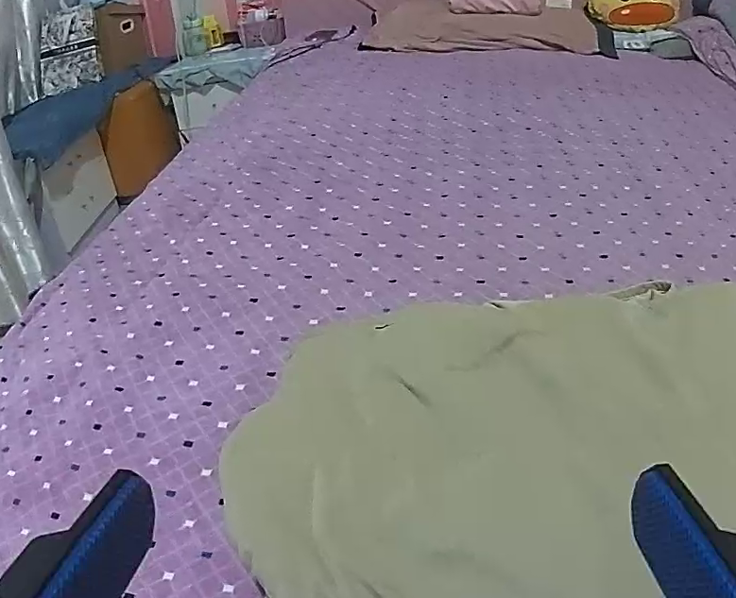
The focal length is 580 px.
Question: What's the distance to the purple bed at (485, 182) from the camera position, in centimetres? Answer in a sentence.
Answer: The purple bed at (485, 182) lies at roughly 85.4 cm from the camera.

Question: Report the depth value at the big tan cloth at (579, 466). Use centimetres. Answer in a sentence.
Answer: The big tan cloth at (579, 466) lies at roughly 30.1 cm from the camera.

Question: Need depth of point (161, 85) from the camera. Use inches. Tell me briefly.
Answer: From the lens, point (161, 85) is about 75.6 in away.

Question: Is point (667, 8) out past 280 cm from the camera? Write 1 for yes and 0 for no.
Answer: 0

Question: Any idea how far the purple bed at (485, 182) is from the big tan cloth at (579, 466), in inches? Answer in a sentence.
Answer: The actual distance between the purple bed at (485, 182) and the big tan cloth at (579, 466) is close to 24.3 in.

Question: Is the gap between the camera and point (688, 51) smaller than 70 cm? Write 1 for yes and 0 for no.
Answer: 0

